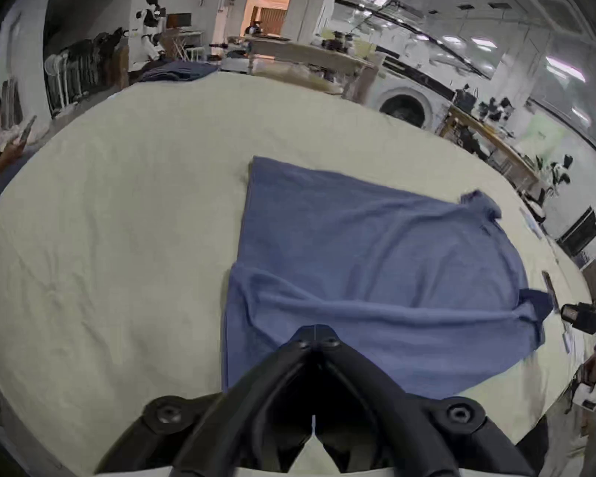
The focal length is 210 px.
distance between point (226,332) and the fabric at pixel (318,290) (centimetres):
10.2
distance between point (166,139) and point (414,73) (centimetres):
145.7
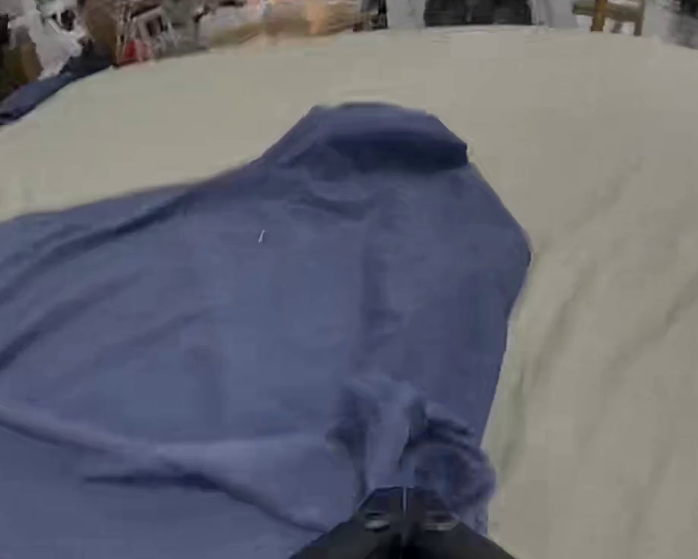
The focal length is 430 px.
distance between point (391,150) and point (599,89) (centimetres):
37.6
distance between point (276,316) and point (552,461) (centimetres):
18.8
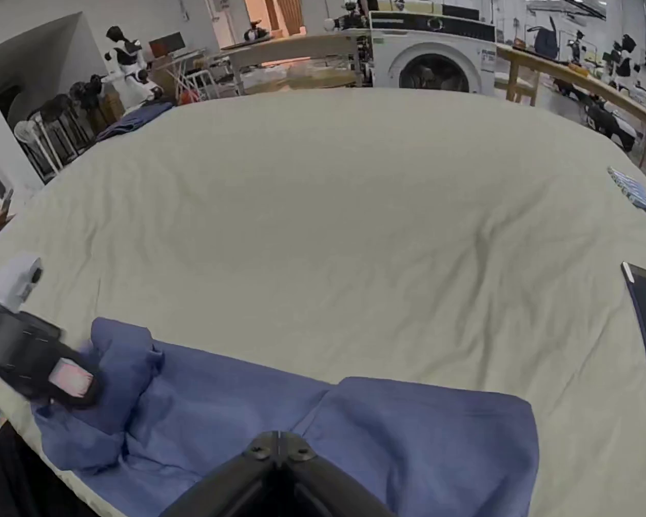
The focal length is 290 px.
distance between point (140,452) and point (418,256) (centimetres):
34.0
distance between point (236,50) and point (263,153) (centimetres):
126.0
